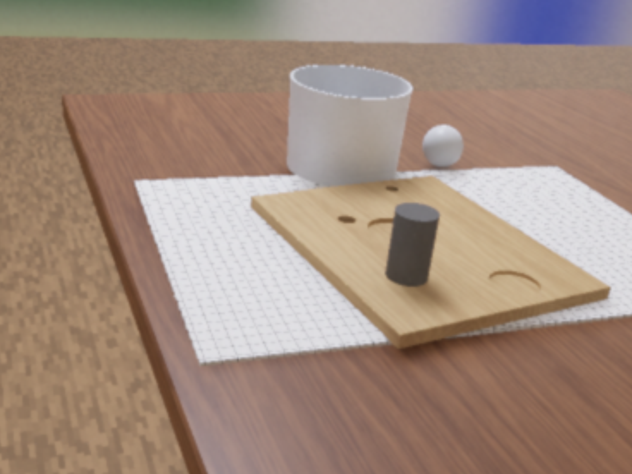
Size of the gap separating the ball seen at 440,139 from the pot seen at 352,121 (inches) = 1.2 inches
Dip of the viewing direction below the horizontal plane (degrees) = 25 degrees
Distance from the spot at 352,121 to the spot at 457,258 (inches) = 6.6 inches
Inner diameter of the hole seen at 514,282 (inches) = 1.4 inches
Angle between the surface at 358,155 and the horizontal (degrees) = 88 degrees
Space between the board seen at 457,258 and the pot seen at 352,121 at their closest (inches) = 0.4 inches
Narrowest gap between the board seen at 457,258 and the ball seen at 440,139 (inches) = 1.6 inches
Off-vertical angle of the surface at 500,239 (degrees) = 90 degrees
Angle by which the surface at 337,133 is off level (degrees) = 88 degrees
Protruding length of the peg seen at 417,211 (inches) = 1.9 inches
